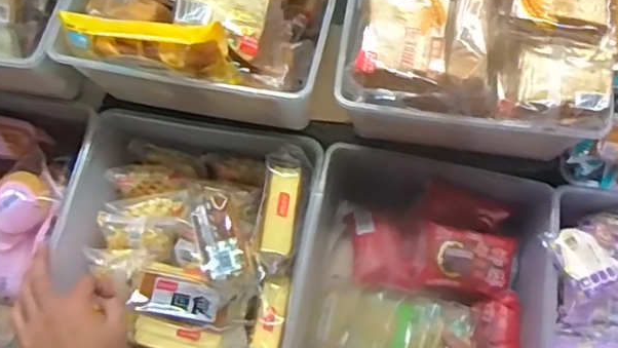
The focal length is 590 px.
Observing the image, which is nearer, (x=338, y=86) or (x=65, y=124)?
(x=338, y=86)

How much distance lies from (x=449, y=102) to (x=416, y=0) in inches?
4.73

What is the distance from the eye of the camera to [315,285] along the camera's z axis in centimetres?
83.0

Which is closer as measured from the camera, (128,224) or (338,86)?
(338,86)

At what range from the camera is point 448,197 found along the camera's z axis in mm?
795

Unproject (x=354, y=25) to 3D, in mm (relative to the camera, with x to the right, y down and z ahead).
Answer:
(51, -164, 636)

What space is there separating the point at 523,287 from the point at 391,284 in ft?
0.57

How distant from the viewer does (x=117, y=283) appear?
793 millimetres

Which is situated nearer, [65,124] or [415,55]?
[415,55]

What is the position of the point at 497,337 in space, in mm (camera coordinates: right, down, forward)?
(240, 206, 748)

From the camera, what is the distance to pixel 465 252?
0.78m

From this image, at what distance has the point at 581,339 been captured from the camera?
2.327 feet

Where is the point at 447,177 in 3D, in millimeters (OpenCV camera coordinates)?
(190, 4, 795)

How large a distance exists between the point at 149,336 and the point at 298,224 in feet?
0.71

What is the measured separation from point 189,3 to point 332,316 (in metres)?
0.42

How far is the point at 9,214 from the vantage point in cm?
81.4

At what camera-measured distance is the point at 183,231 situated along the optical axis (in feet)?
2.69

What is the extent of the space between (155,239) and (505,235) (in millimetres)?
468

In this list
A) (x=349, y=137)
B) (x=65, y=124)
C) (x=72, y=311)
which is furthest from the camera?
(x=65, y=124)

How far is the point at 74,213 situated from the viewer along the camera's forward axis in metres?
0.77

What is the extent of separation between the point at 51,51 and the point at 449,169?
19.76 inches

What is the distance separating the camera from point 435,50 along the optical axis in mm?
601

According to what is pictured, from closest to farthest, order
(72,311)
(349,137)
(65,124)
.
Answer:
1. (72,311)
2. (349,137)
3. (65,124)
